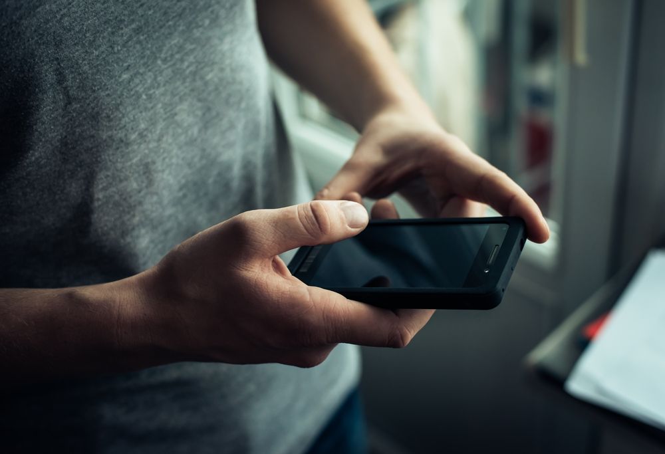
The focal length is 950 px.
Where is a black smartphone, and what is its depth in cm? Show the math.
Location: (418, 263)
Opposite edges: (290, 271), (518, 255)
Size in the image = √((518 − 290)² + (271 − 255)²) = 229 px
True size ≈ 12.0 cm
Distance = focal length × true size / size in the image = 950 × 12.0 / 229 = 49.8 cm
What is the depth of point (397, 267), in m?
0.500
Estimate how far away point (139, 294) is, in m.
0.488
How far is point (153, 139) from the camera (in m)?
0.528
